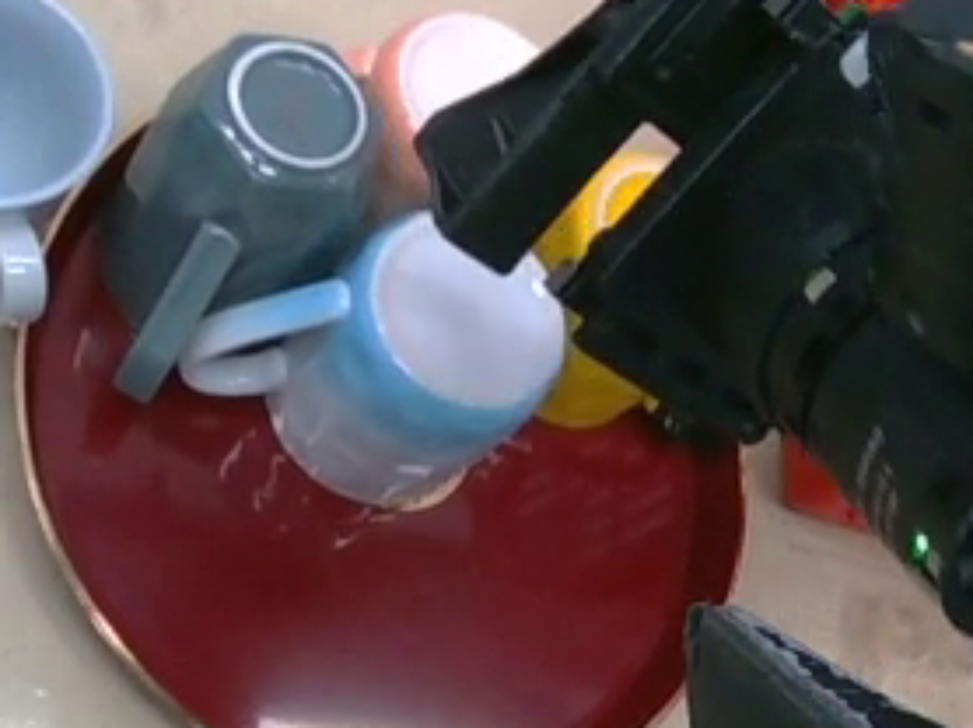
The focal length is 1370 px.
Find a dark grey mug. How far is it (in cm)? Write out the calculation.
Position in the image: (239, 204)
Endpoints: (158, 116), (274, 287)
Apparent span = sqrt((274 - 158)**2 + (287 - 116)**2) = 207 px
Actual span ~ 6.8 cm
Depth = focal length * actual span / apparent span = 1370 * 6.8 / 207 = 45.0 cm
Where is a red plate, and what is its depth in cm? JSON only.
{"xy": [470, 649], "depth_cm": 52.0}
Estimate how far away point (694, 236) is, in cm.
31.2
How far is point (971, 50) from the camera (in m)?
0.195
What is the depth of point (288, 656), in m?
0.491
